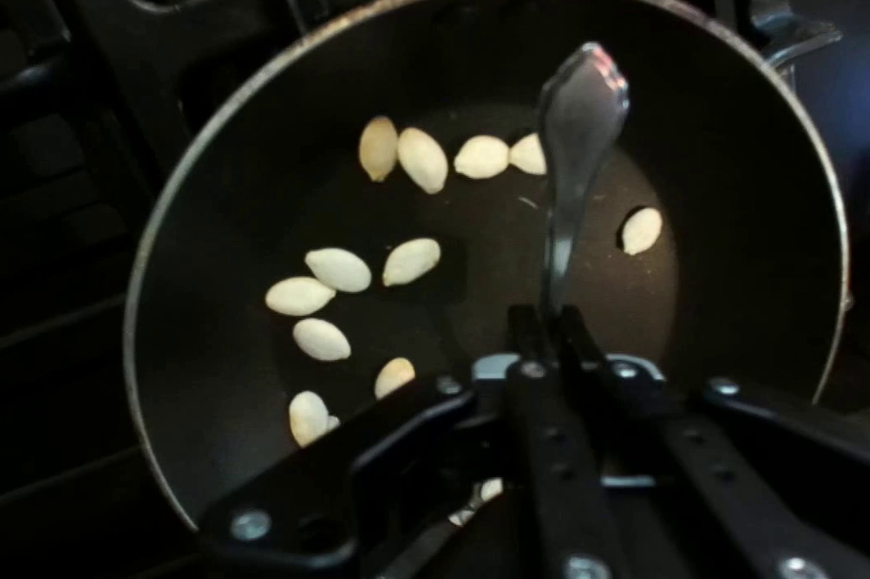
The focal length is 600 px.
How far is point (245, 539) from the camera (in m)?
0.08
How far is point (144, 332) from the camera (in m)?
0.15
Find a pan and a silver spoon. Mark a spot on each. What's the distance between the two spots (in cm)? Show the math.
Pan: pixel (719, 304), depth ~ 19.9 cm
Silver spoon: pixel (578, 118), depth ~ 13.4 cm
Gap across the image ~ 7.6 cm
Depth gap = 19.9 - 13.4 = 6.5 cm
Straight-line distance = sqrt(gap across the image**2 + depth gap**2) = sqrt(7.6**2 + 6.5**2) = 10.0 cm
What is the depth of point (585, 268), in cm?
20.0
